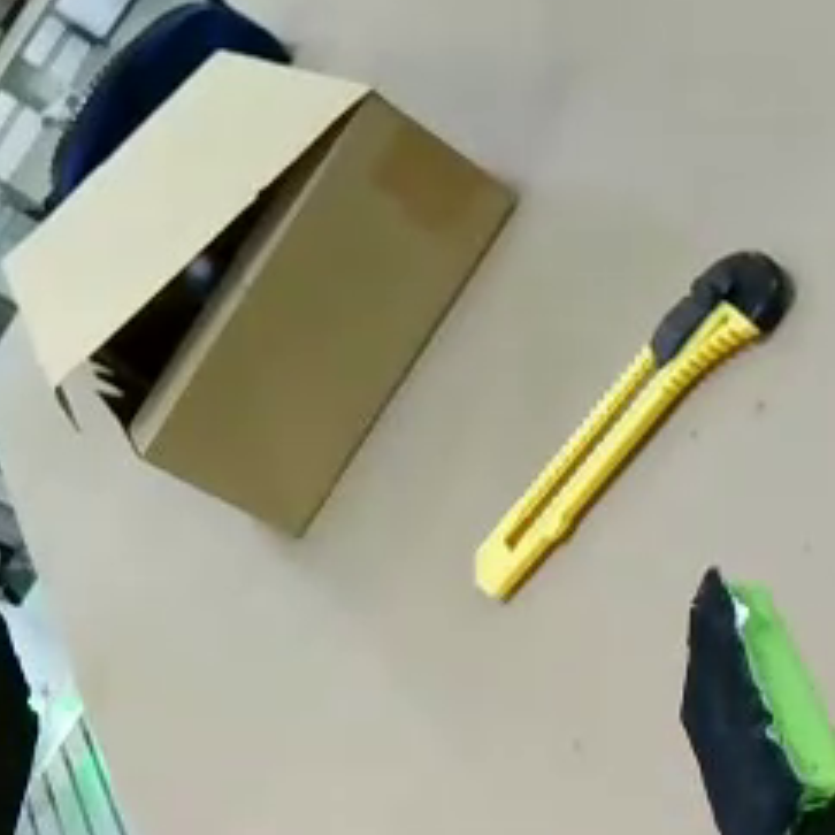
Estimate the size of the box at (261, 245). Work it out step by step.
True size ≈ 17.4 cm
Endpoints: (129, 431), (371, 91)
Apparent size = √((371 − 129)² + (431 − 91)²) = 417 px
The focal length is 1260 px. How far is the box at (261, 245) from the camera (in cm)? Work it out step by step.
Distance from the camera = focal length × true size / apparent size = 1260 × 17.4 / 417 = 52.6 cm
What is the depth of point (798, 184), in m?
0.40
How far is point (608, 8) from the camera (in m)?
0.58
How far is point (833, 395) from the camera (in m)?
0.34
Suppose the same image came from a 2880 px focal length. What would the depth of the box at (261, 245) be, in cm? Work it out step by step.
Distance from the camera = focal length × true size / apparent size = 2880 × 17.4 / 417 = 120.2 cm
